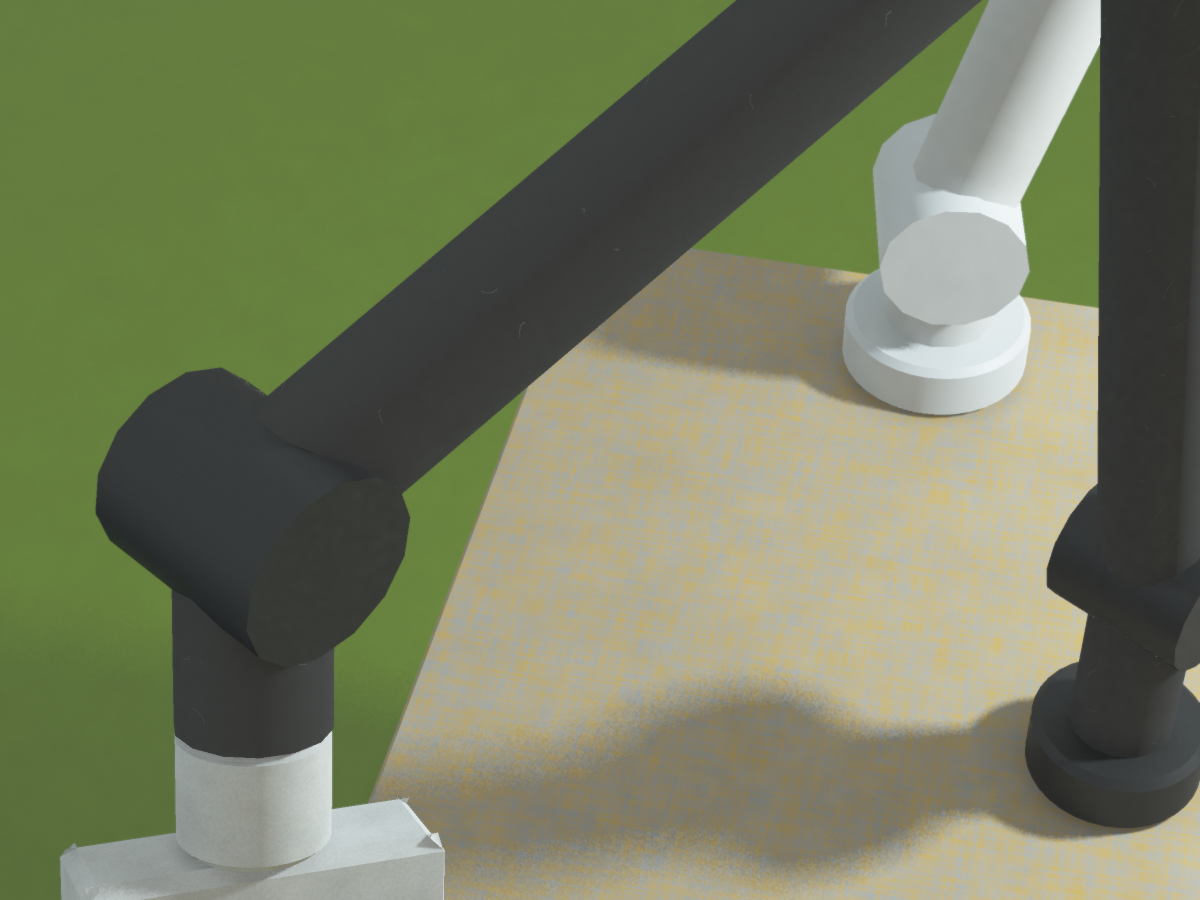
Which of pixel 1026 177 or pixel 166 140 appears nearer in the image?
pixel 1026 177

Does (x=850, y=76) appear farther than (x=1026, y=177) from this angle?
No

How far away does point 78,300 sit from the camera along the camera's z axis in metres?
2.636

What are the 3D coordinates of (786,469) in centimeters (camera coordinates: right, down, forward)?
(10.3, 1.1, 144.2)

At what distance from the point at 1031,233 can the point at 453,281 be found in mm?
1997

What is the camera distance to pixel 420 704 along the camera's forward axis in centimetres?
131.8

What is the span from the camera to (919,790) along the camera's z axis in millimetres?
1277

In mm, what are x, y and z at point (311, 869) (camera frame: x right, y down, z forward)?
(-91, 133, 825)

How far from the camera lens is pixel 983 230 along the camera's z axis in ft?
4.553

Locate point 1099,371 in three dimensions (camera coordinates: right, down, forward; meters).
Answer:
(0.206, -0.032, 1.076)

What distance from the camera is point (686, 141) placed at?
2.580 feet

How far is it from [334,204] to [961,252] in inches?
56.66

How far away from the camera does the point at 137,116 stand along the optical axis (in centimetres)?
286.2

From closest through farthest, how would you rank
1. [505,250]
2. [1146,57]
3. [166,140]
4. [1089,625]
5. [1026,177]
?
[505,250] < [1146,57] < [1089,625] < [1026,177] < [166,140]

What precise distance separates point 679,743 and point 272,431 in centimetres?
55.7

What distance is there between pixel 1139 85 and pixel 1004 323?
561 mm

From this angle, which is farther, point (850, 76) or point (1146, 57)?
point (1146, 57)

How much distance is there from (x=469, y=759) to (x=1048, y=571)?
0.303 metres

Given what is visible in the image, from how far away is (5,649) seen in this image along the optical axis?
229.3cm

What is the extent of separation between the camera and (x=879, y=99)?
2.884 metres

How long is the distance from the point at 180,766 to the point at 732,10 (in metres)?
0.290

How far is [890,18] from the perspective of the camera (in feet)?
2.605

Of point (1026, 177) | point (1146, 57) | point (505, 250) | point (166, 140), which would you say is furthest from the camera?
point (166, 140)
